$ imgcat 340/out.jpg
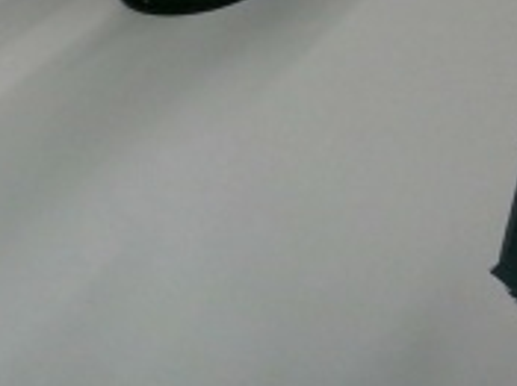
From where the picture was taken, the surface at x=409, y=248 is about 17 centimeters away.
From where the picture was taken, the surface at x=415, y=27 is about 25 centimeters away.
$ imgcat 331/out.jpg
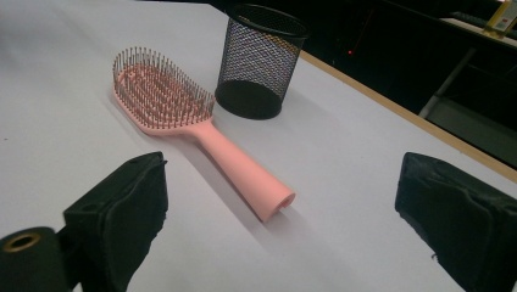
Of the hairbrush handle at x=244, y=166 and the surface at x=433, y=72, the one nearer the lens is the hairbrush handle at x=244, y=166.
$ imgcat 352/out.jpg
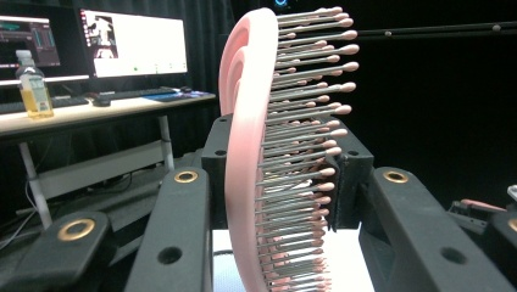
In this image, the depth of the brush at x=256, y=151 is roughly 8 centimeters.
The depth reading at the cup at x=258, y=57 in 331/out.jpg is 26 centimeters.
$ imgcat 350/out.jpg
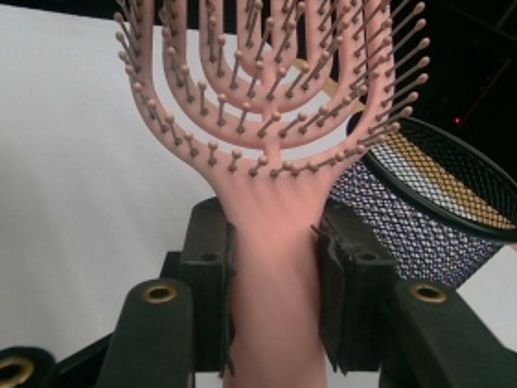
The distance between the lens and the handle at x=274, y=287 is 9 centimeters.
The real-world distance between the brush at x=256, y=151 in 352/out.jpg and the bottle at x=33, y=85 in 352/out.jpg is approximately 125 centimeters.
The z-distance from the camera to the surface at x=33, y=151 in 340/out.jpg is 22 centimeters.
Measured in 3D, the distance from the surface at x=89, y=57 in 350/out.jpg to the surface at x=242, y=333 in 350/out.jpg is 34 centimeters.
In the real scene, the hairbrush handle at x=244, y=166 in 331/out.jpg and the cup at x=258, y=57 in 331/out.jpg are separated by 12 centimeters, point to point.
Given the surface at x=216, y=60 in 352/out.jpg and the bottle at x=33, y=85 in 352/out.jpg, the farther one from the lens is the surface at x=216, y=60 in 352/out.jpg.
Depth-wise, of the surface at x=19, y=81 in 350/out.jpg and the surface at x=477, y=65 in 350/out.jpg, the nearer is the surface at x=19, y=81 in 350/out.jpg.
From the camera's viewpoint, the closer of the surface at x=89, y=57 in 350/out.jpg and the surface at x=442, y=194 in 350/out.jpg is the surface at x=442, y=194 in 350/out.jpg.
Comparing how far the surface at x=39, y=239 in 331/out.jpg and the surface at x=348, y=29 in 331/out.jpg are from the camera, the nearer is the surface at x=39, y=239 in 331/out.jpg.
